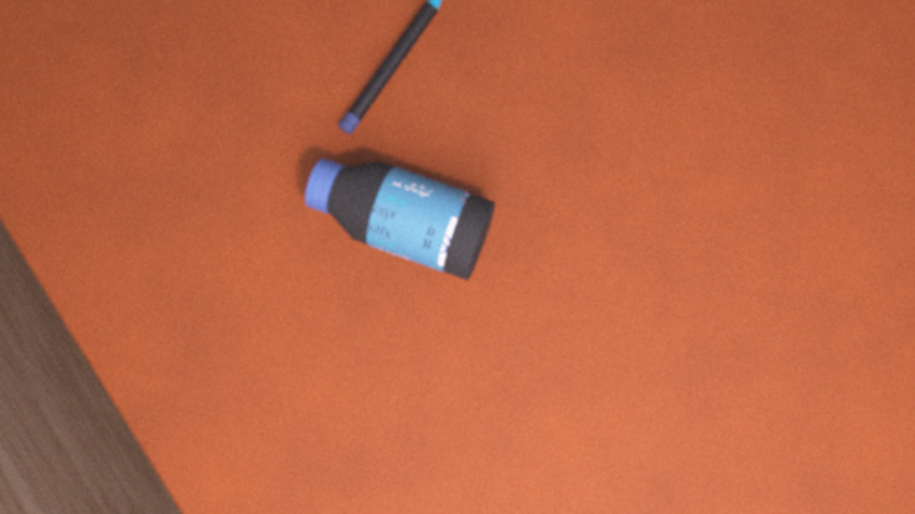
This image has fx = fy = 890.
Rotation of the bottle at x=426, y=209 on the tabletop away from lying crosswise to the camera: 20 degrees
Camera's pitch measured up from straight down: 10 degrees
